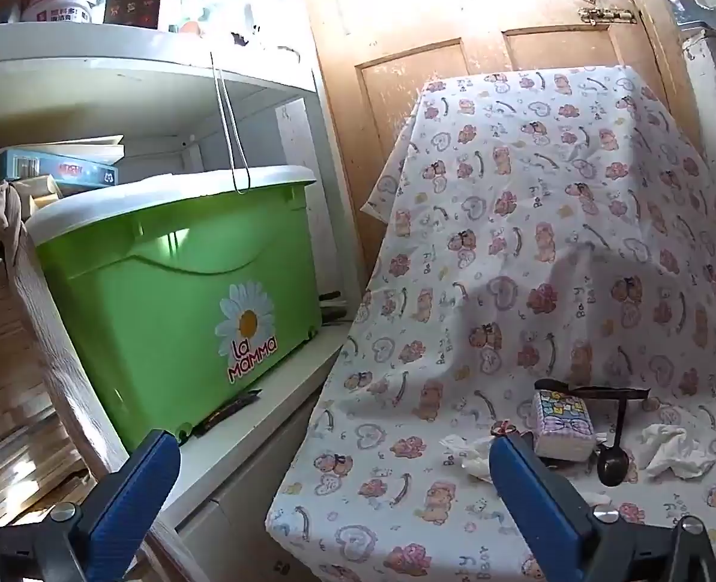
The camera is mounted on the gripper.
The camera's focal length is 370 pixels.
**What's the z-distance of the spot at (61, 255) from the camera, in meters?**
About 0.232m.

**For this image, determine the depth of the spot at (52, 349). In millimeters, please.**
It's about 206mm away.

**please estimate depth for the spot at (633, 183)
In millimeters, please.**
Roughly 333mm from the viewpoint.

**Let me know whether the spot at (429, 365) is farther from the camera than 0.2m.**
Yes

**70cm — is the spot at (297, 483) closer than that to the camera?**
Yes

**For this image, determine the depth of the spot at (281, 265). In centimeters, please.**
Around 51.1cm.

